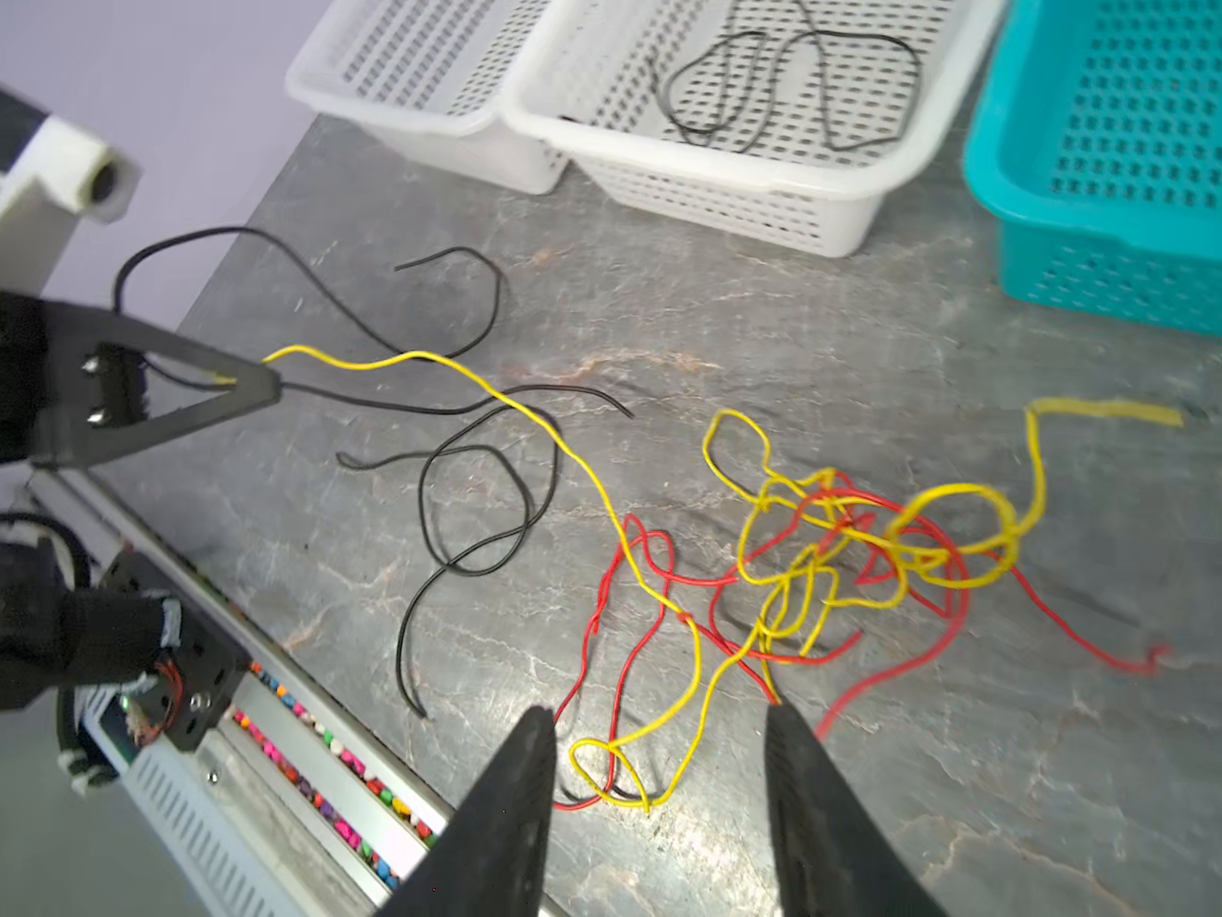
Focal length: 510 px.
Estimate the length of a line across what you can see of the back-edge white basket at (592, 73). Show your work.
Actual size ≈ 23.6 cm
Opposite edges: (515, 127), (948, 127)
Size in the image = 948 − 515 = 433 px
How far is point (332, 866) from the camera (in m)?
0.319
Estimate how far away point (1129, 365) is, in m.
0.271
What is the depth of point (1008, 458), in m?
0.275
